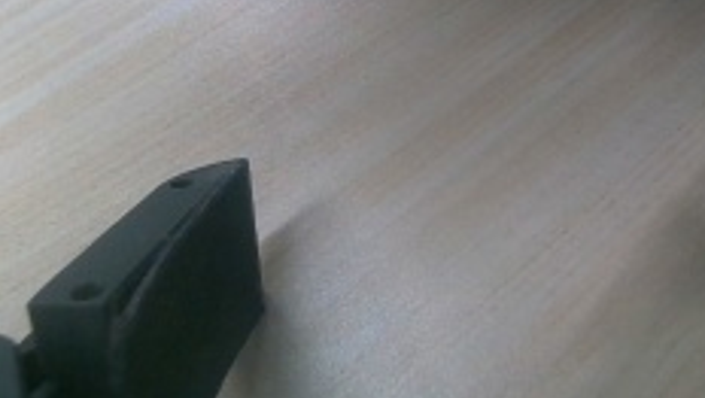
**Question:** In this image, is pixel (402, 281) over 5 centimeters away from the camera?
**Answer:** yes

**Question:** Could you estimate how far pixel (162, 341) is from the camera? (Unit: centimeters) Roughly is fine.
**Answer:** Pixel (162, 341) sits about 7 centimeters away.

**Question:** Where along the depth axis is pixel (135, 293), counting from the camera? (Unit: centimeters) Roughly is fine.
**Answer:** Roughly 7 centimeters.

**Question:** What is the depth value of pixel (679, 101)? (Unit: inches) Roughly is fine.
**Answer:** About 5 inches from the camera.

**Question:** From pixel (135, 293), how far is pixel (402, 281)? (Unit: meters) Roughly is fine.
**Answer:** About 0.05 meters apart.

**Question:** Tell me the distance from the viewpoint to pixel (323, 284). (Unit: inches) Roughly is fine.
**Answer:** Its depth is about 4 inches.

